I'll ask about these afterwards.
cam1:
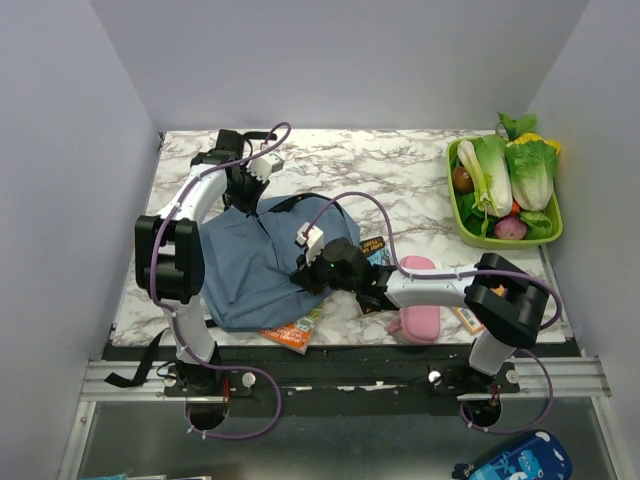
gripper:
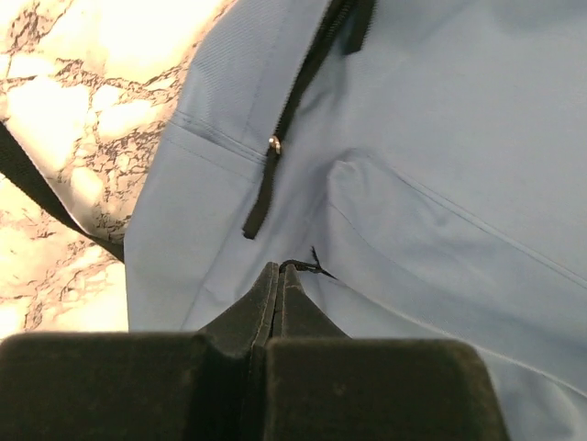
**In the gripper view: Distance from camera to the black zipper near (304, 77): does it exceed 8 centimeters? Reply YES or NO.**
YES

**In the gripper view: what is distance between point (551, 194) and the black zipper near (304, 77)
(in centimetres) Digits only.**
13.6

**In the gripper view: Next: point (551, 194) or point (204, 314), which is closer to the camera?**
point (551, 194)

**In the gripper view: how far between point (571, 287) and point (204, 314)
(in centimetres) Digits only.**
20.3

